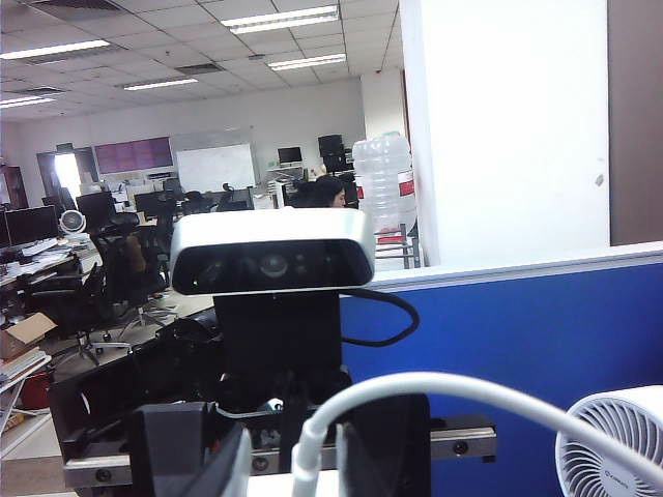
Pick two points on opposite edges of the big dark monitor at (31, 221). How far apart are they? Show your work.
True span: about 30.7 cm
Edges: (29, 209), (35, 241)
Span in the image = sqrt((35 - 29)^2 + (241 - 209)^2) = 33 px
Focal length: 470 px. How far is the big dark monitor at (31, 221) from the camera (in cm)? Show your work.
Distance from the camera = focal length * true span / span in the image = 470 * 30.7 / 33 = 437.2 cm
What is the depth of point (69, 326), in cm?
398.3
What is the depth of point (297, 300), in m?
0.191
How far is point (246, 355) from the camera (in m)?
0.199
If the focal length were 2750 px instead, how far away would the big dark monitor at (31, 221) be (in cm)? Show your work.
Distance from the camera = focal length * true span / span in the image = 2750 * 30.7 / 33 = 2558.3 cm
